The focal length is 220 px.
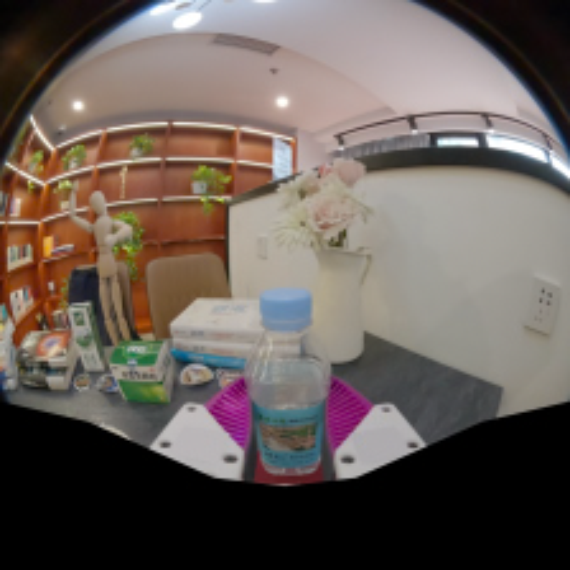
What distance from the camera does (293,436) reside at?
105 millimetres

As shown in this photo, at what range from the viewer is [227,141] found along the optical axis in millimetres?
2121

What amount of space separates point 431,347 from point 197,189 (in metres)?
2.208

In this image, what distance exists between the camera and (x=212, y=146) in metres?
2.047

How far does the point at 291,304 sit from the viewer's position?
9.9cm

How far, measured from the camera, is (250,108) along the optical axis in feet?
5.832

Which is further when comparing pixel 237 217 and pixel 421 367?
pixel 237 217

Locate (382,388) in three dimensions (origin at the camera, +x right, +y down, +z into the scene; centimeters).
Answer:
(15.5, 16.8, 30.5)

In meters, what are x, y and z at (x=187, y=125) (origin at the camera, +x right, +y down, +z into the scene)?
(-1.043, -1.656, 1.701)

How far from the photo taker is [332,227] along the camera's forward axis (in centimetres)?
29.0

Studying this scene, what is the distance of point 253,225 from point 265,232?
0.413ft

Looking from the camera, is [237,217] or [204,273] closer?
[204,273]

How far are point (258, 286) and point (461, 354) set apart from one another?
834 mm

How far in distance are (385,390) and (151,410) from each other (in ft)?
1.177

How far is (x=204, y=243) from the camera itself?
2277 millimetres

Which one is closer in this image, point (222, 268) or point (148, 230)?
point (222, 268)

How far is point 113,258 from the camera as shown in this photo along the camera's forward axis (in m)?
0.290

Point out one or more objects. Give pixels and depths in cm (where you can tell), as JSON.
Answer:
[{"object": "white wall", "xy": [472, 268], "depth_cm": 28.4}, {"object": "chair", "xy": [179, 276], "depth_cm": 90.6}, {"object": "clear plastic water bottle", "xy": [288, 395]}, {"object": "grey table", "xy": [421, 382], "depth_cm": 29.9}, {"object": "white box", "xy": [215, 321], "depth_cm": 37.9}]
